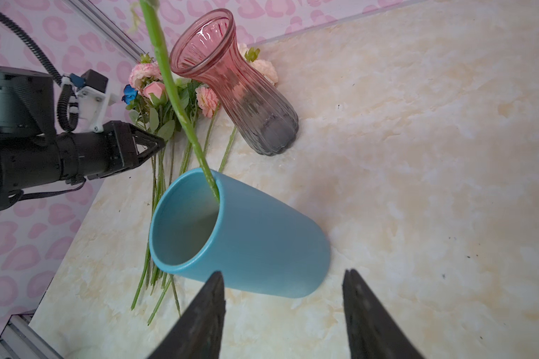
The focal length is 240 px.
TCP approach distance the blue vase at 238,240: 6.0 centimetres.
gripper lateral delta to the blue vase at 238,240: 2.9 centimetres to the left.
